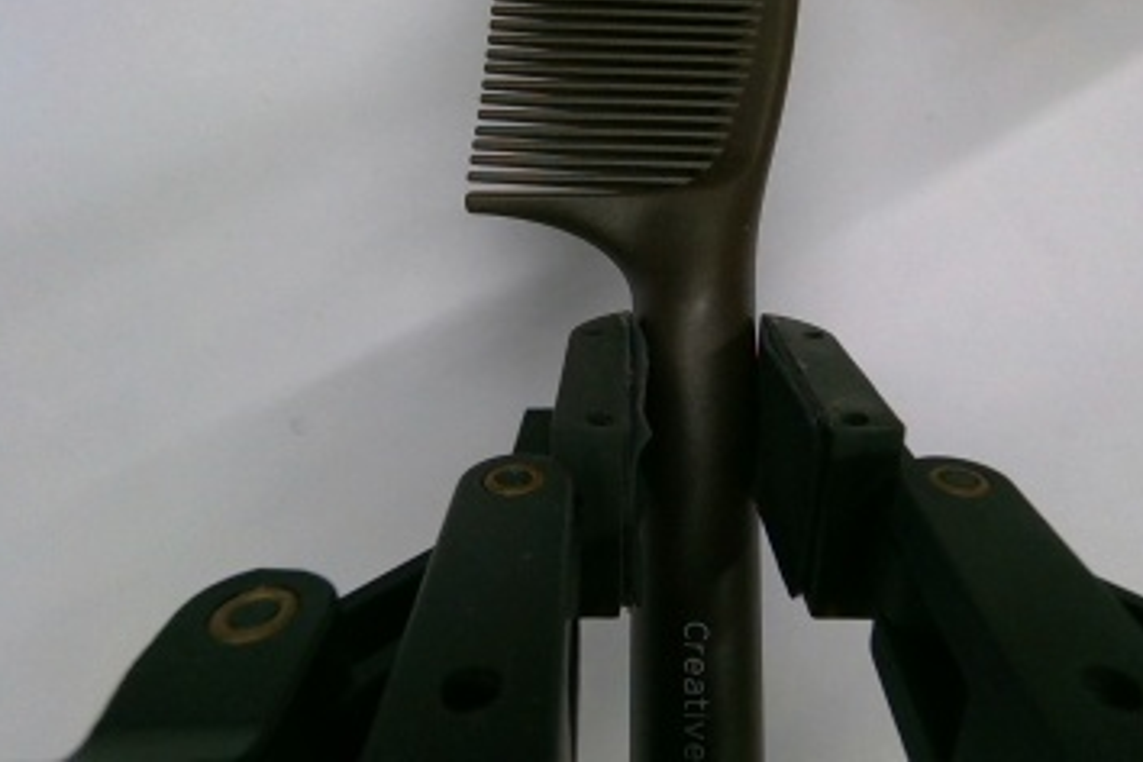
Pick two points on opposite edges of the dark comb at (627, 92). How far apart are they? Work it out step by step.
Real size ≈ 3.7 cm
Endpoints: (482, 92), (744, 92)
Apparent size = 744 - 482 = 262 px
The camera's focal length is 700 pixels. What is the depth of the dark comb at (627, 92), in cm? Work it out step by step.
Distance from the camera = focal length * real size / apparent size = 700 * 3.7 / 262 = 9.9 cm
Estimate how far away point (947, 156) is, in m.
0.156
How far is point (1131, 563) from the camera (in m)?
0.154
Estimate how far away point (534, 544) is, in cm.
6.1
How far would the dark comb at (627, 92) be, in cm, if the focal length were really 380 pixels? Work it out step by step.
Distance from the camera = focal length * real size / apparent size = 380 * 3.7 / 262 = 5.4 cm
